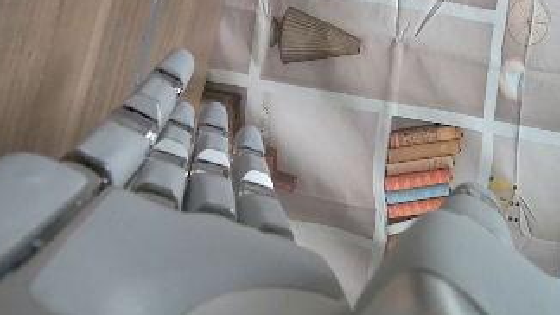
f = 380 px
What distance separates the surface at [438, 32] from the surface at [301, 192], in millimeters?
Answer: 304
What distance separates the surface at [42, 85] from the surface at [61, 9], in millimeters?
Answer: 36
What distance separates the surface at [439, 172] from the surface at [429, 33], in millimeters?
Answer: 194
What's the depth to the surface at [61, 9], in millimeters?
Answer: 180
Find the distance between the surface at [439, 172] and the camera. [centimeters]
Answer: 59.4
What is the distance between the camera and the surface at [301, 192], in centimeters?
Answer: 57.9
